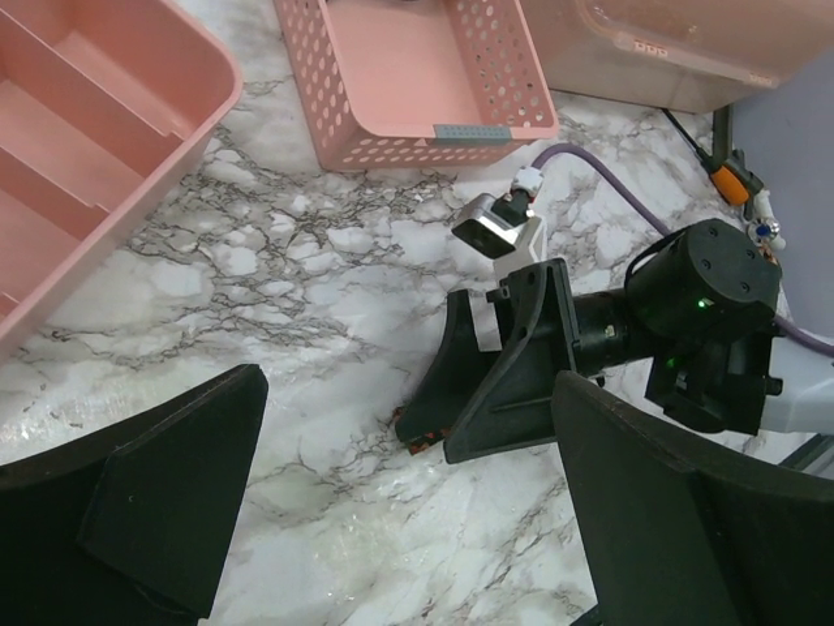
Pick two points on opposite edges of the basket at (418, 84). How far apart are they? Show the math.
Real span ≈ 21.7 cm
Edge pixels: (299, 85), (543, 76)
Span in the image = √((543 − 299)² + (85 − 76)²) = 244 px
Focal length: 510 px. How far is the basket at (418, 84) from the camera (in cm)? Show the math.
Distance from the camera = focal length × real span / span in the image = 510 × 21.7 / 244 = 45.4 cm
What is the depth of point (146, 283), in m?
0.330
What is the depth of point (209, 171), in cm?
36.7
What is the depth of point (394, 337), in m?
0.416
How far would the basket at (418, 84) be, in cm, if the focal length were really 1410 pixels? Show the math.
Distance from the camera = focal length × real span / span in the image = 1410 × 21.7 / 244 = 125.4 cm
